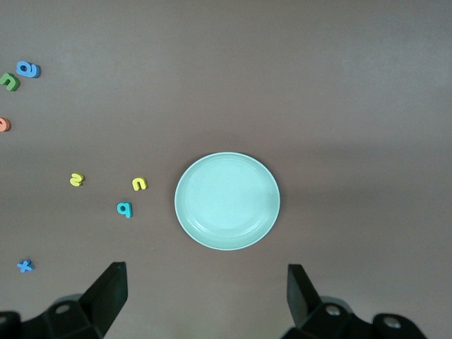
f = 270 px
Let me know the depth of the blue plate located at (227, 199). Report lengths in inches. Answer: 21.2
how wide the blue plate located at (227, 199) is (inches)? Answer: 7.8
